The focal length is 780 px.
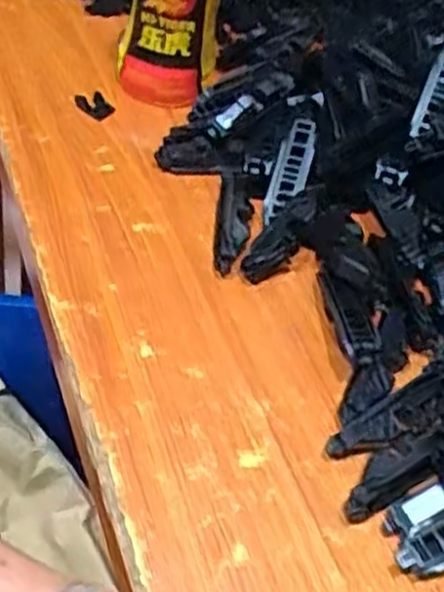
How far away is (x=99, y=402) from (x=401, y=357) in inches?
6.52

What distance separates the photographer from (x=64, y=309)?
0.42 meters

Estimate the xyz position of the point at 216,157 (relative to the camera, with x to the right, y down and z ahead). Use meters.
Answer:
(-0.004, -0.091, 0.510)

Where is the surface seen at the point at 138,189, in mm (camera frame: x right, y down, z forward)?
(-54, -69, 501)

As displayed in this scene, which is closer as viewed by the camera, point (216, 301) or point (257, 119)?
point (216, 301)

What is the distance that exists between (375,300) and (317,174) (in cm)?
9.3

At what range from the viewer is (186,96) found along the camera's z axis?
0.55 m

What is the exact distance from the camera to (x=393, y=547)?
0.37m

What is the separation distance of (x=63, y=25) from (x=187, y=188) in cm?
21.2

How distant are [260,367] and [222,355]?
0.02m

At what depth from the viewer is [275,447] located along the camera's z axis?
0.39 meters

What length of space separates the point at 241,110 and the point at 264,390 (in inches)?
7.88

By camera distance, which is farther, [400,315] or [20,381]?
[20,381]

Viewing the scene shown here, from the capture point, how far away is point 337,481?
0.39 meters

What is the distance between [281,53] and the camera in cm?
60.3

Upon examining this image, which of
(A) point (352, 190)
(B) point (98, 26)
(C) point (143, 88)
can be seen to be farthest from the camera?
(B) point (98, 26)

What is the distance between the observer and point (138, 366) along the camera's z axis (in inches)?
16.11

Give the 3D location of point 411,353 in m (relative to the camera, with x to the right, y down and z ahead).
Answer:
(0.102, 0.031, 0.439)

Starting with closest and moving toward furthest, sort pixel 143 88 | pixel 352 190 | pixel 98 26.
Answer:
pixel 352 190 < pixel 143 88 < pixel 98 26

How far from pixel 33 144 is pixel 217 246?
146 mm

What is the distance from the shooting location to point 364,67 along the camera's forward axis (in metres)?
0.54

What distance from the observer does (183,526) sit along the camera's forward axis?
358 mm

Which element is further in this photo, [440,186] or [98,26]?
[98,26]
